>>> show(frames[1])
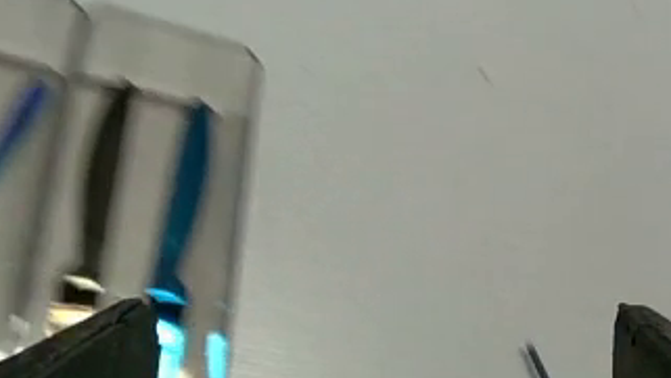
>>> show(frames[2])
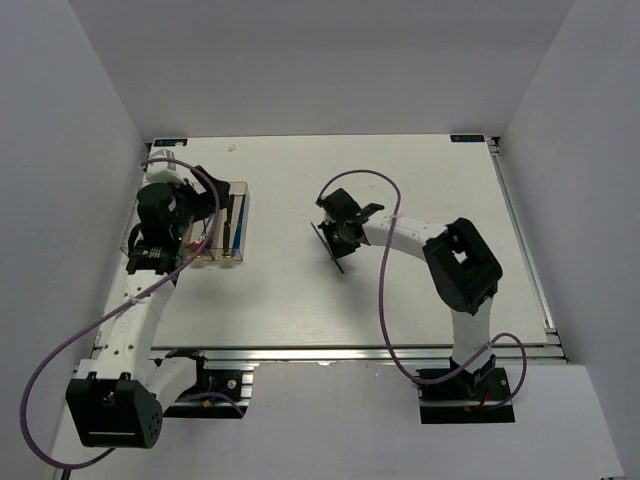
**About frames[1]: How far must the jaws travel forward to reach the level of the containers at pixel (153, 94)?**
23.1 cm

